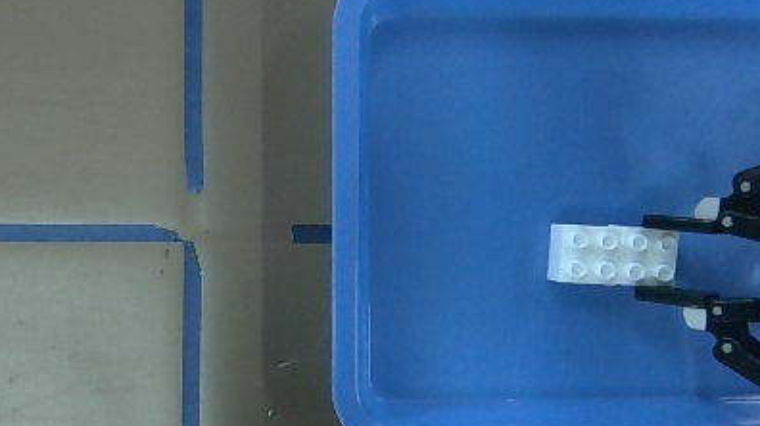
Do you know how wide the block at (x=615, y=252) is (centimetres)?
About 3.3 centimetres
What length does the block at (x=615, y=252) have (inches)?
About 2.6 inches
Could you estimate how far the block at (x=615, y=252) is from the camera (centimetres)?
About 48.9 centimetres
